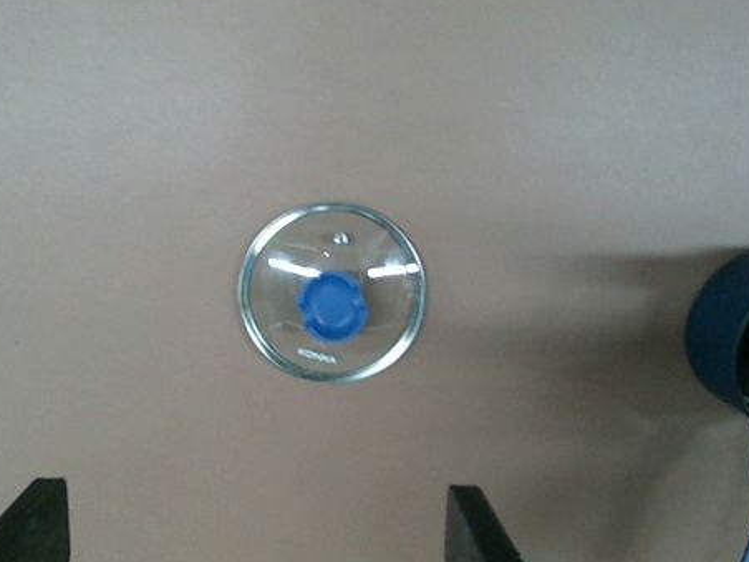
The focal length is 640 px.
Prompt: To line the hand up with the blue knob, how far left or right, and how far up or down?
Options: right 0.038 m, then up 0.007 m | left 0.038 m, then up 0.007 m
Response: right 0.038 m, then up 0.007 m

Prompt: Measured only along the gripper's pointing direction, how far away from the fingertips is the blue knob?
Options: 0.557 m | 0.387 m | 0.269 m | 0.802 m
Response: 0.387 m

